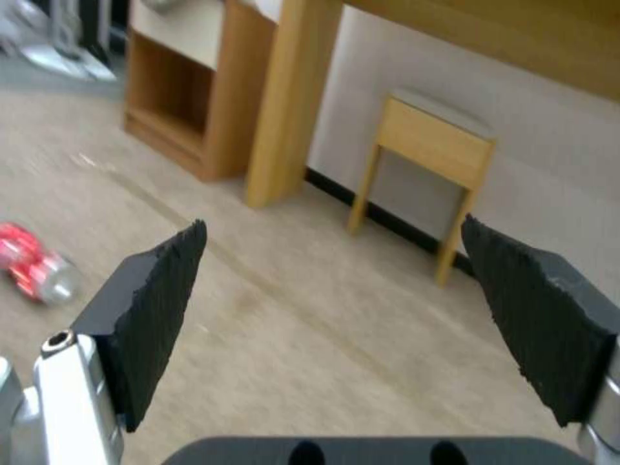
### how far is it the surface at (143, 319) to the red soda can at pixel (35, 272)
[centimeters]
Around 57.0 centimeters.

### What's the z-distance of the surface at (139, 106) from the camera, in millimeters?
Close to 1203 millimeters.

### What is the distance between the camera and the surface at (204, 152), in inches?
The camera is 41.8 inches from the surface at (204, 152).

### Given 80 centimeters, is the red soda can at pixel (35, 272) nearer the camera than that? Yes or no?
Yes.

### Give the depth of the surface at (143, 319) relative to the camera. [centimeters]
The depth is 7.7 centimeters.

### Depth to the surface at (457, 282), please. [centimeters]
Looks like 113.7 centimeters.

